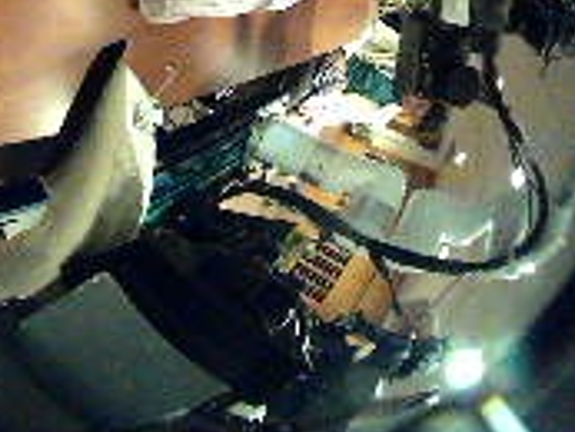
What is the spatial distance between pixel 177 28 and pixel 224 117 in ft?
0.938

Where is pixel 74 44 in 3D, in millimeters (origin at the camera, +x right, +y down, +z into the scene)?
(-129, -84, 94)

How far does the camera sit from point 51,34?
7.8cm

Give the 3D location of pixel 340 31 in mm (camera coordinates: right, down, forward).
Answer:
(164, -415, 538)

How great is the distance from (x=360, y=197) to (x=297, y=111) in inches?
26.33

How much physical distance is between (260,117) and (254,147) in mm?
71

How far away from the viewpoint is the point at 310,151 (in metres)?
0.529

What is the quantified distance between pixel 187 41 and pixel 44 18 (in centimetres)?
12.6

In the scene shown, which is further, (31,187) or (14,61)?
(31,187)

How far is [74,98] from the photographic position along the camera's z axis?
12.3 centimetres

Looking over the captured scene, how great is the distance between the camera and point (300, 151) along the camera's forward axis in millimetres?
530

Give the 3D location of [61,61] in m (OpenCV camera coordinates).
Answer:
(-0.136, -0.072, 0.096)

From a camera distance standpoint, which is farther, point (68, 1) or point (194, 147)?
point (194, 147)

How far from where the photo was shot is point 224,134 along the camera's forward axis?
0.442 metres

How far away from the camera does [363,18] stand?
2.358 ft

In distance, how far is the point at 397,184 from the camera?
1.678ft

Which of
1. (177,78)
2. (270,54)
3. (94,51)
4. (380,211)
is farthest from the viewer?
(380,211)

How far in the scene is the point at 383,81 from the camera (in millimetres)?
1219

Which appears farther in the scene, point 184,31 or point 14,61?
point 184,31

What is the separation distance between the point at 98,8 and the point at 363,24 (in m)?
0.943

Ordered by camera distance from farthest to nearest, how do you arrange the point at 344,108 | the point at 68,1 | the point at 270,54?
1. the point at 344,108
2. the point at 270,54
3. the point at 68,1

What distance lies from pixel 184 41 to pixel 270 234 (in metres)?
0.431

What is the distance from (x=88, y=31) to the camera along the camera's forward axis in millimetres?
94
